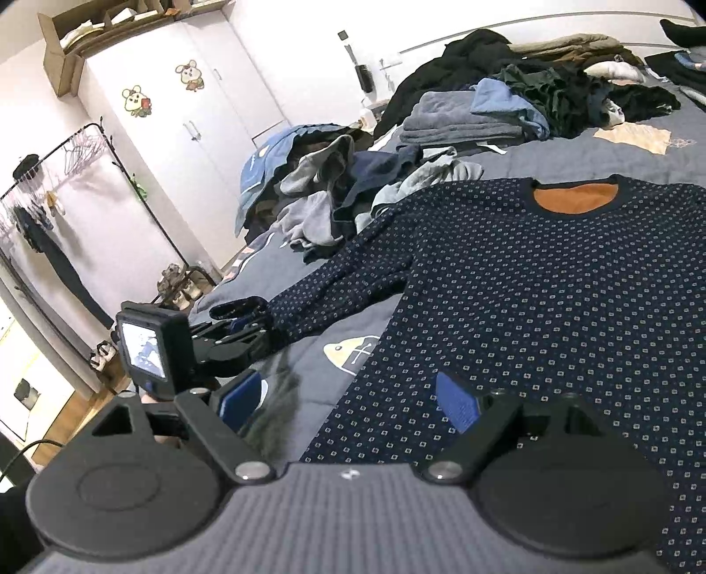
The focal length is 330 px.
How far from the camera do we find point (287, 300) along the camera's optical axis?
49.2cm

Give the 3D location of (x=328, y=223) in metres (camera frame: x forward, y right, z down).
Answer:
(0.543, -0.035, -0.124)

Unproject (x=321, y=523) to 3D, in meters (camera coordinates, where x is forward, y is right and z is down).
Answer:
(0.042, -0.004, 0.035)

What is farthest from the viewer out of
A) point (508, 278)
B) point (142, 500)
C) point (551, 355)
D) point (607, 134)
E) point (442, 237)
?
point (607, 134)

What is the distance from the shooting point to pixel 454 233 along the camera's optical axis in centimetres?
41.9

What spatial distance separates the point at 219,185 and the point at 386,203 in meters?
1.739

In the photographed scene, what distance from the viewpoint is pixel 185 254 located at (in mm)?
2020

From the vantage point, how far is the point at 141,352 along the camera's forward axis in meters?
0.241

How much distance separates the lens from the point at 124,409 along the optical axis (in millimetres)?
75

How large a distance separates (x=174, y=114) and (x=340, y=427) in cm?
210.7

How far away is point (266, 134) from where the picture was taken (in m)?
2.119

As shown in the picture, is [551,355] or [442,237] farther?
[442,237]

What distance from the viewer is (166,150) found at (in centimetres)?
160.4

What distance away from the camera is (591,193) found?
36.9 centimetres

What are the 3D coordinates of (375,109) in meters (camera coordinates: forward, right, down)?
(1.683, 0.151, -1.085)

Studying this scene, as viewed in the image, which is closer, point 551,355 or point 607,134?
point 551,355

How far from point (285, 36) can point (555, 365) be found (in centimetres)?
240.6

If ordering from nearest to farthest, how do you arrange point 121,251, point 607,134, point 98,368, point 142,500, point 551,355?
point 142,500 < point 551,355 < point 607,134 < point 98,368 < point 121,251

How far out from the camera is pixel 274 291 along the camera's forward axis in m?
0.575

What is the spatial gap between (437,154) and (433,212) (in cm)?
17.6

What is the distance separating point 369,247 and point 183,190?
5.633 ft

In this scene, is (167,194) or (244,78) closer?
(167,194)

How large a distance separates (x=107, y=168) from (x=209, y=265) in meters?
1.056
